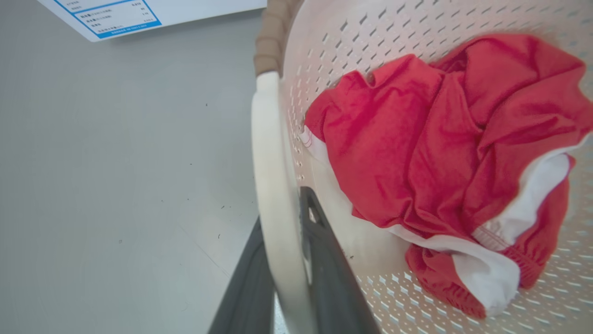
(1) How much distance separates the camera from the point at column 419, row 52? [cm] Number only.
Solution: 18.5
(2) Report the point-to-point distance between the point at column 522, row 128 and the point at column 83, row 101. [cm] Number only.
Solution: 36.9
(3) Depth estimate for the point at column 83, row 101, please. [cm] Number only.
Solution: 21.5
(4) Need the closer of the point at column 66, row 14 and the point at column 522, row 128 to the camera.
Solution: point at column 522, row 128
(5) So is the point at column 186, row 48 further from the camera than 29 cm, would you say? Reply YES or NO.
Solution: NO
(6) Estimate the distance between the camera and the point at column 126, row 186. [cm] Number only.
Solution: 21.9
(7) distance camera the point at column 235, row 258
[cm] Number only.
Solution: 22.2
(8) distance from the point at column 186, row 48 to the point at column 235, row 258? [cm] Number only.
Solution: 20.9
